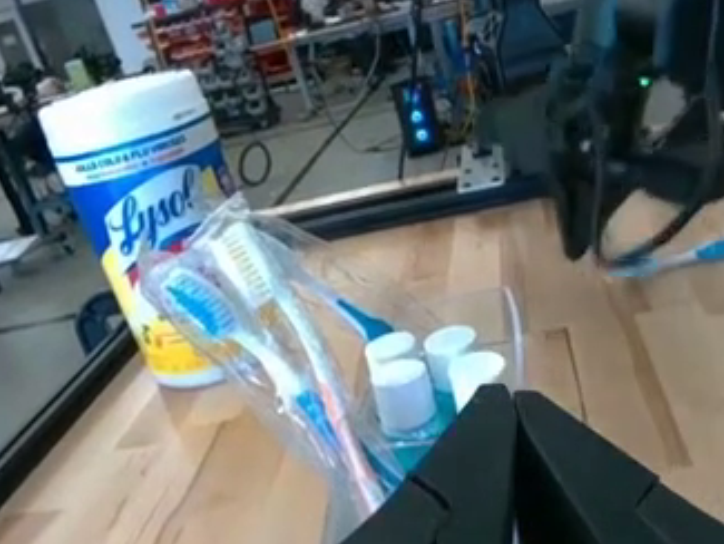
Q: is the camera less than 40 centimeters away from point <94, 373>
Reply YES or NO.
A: NO
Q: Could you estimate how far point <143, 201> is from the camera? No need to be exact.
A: about 51 centimeters
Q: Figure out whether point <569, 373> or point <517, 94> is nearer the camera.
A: point <569, 373>
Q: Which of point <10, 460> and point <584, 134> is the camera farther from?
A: point <10, 460>
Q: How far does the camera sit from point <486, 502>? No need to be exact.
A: about 7 centimeters
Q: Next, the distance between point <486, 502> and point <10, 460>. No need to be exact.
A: about 52 centimeters
